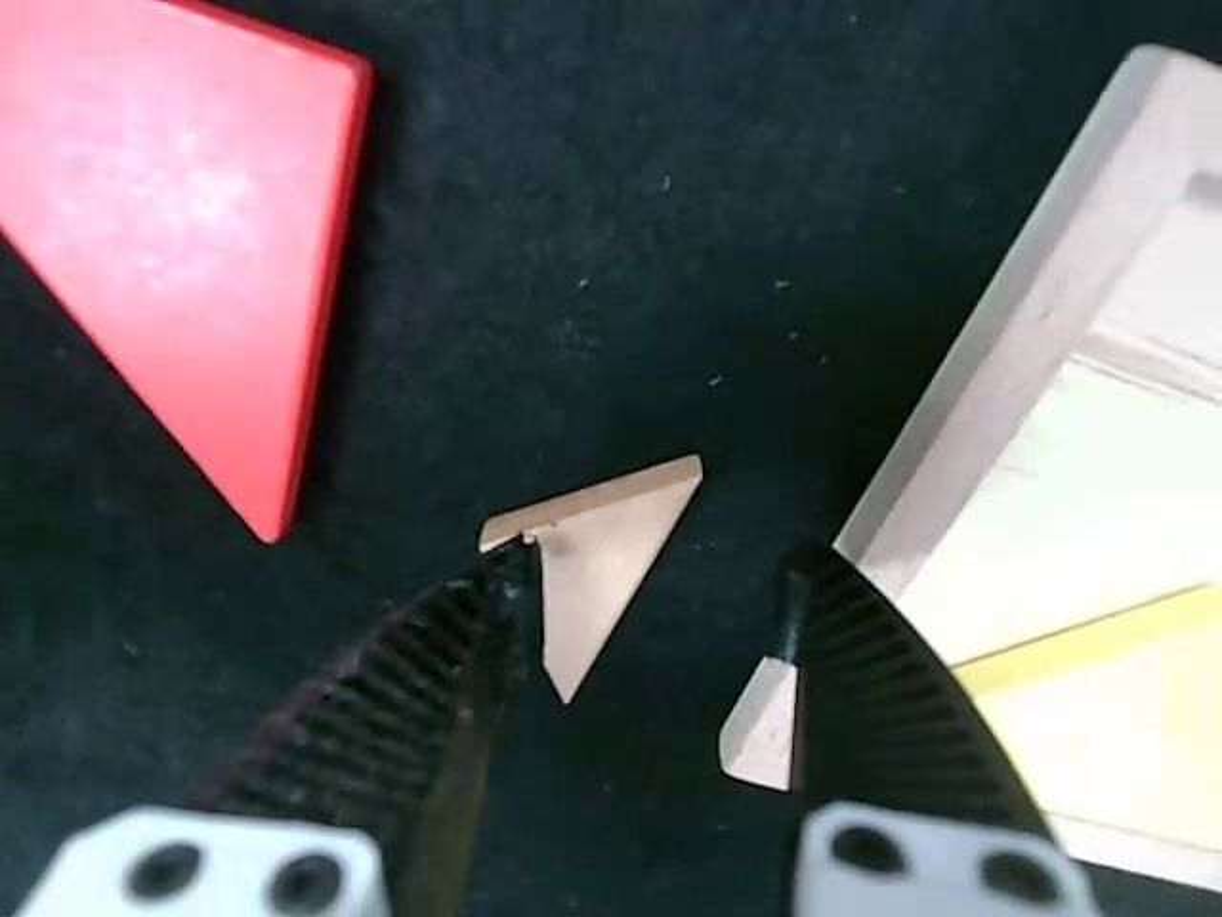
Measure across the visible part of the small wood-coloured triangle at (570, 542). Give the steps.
Actual size: about 2.3 cm
Opposite edges: (516, 510), (639, 584)
Apparent size = sqrt((639 - 516)^2 + (584 - 510)^2) = 144 px
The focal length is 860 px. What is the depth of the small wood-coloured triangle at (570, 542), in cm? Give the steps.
Distance = focal length * actual size / apparent size = 860 * 2.3 / 144 = 13.7 cm
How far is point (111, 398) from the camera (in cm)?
12.8
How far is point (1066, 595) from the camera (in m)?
0.142
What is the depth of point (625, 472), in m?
0.133
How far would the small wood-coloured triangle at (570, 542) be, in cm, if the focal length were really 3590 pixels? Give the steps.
Distance = focal length * actual size / apparent size = 3590 * 2.3 / 144 = 57.3 cm
